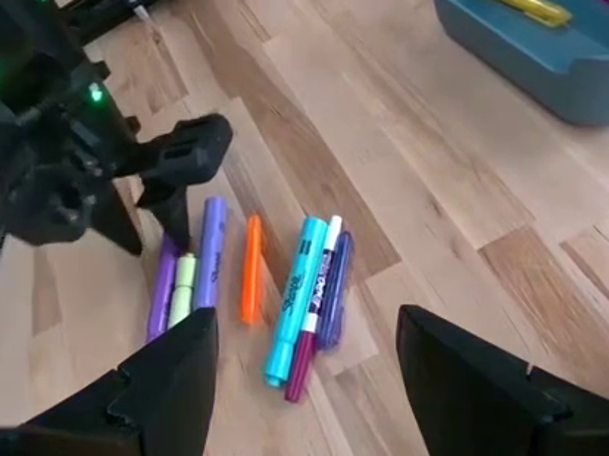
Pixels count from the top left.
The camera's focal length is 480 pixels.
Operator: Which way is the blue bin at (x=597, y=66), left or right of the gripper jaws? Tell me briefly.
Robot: To grasp the blue bin at (x=597, y=66), the jaws have to slide right.
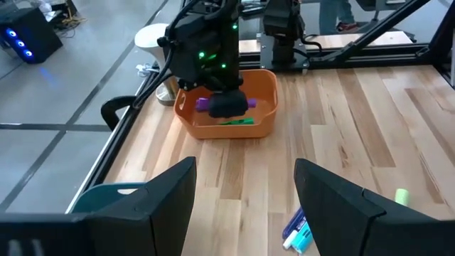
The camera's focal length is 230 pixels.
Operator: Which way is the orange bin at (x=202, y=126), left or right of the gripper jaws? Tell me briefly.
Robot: To grasp the orange bin at (x=202, y=126), the jaws have to slide left.
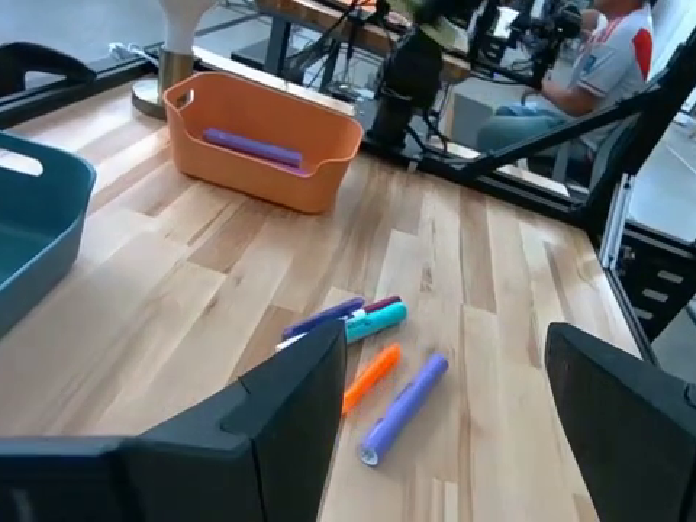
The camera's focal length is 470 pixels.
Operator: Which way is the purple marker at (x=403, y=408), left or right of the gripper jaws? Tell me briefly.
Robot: To grasp the purple marker at (x=403, y=408), the jaws have to slide left.
